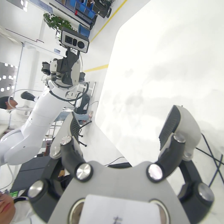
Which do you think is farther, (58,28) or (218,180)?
(58,28)

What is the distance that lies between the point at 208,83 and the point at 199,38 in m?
0.106

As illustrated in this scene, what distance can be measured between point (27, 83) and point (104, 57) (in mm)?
5194

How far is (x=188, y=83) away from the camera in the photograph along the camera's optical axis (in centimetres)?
18.2

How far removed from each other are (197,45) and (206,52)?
0.094 feet

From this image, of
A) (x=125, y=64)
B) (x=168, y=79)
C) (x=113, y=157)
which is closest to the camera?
(x=168, y=79)

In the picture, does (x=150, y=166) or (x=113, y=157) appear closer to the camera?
(x=150, y=166)

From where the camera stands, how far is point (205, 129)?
0.501 feet

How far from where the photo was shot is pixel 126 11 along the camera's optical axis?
177.8 cm

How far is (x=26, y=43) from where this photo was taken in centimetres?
492.7

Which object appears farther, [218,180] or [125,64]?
[125,64]

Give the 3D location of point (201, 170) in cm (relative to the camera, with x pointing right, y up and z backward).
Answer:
(15.0, -9.7, -15.1)

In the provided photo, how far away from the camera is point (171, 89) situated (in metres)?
0.213

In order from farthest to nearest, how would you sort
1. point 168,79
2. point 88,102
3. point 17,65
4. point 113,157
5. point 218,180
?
1. point 17,65
2. point 88,102
3. point 113,157
4. point 168,79
5. point 218,180

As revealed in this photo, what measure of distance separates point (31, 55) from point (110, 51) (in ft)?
17.314

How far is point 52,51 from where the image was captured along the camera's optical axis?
17.756ft

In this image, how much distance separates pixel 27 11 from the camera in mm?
4350

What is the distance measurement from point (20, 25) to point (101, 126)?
7.215 metres

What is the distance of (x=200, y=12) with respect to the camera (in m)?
0.176

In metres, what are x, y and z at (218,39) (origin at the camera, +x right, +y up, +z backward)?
(0.200, 0.137, -0.148)

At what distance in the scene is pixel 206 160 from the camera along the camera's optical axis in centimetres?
14.7

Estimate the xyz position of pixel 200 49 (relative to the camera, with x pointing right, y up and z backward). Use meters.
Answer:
(0.185, 0.131, -0.170)

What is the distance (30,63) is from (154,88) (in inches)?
279.44
